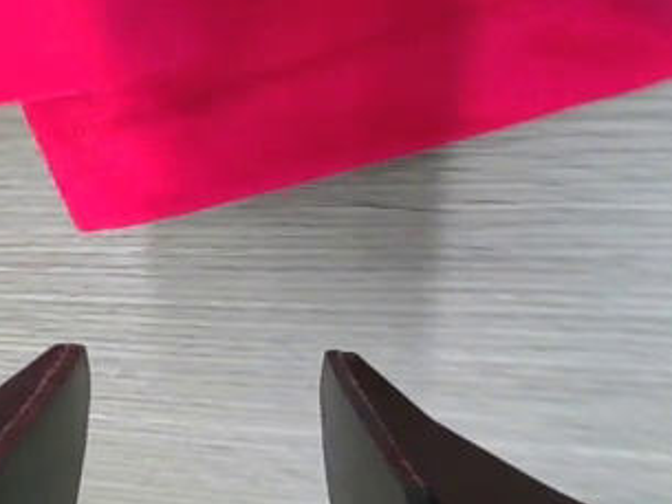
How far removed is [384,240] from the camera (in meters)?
0.171

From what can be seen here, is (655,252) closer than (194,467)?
Yes

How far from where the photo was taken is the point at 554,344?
175mm

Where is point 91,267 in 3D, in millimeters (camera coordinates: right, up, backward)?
(-53, -3, -183)

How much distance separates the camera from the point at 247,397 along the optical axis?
0.190 metres

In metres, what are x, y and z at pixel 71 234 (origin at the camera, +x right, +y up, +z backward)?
(-0.057, 0.004, -0.180)

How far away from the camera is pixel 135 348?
189 mm

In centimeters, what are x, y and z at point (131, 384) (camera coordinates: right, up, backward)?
(-4.7, -3.0, -19.3)

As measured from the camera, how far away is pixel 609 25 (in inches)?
5.88

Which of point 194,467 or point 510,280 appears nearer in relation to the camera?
point 510,280

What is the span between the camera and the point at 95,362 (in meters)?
0.192

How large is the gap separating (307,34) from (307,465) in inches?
3.75

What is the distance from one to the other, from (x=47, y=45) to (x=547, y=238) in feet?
0.334

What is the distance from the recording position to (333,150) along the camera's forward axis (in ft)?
0.540

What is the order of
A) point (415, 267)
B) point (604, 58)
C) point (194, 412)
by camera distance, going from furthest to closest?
1. point (194, 412)
2. point (415, 267)
3. point (604, 58)

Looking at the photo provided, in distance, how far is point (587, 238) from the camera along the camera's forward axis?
6.52 inches

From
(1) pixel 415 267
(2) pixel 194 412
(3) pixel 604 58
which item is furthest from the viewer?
(2) pixel 194 412

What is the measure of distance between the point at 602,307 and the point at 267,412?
0.238ft

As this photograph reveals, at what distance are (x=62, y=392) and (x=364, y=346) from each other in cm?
7.6

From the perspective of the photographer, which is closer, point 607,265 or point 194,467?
point 607,265

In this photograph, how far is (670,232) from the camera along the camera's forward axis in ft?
0.535

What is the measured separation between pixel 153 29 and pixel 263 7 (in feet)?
0.068

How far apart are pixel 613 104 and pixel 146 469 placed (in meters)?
0.129
